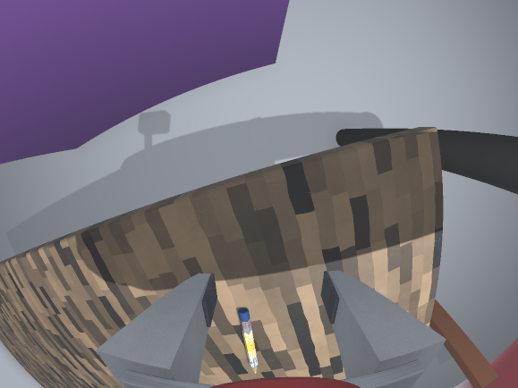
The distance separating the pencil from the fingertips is 0.121 m.
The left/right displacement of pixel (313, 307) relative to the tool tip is 0.046 m right.
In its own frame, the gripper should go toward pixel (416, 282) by 0.163 m right and 0.060 m down.
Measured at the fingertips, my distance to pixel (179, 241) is 0.096 m.
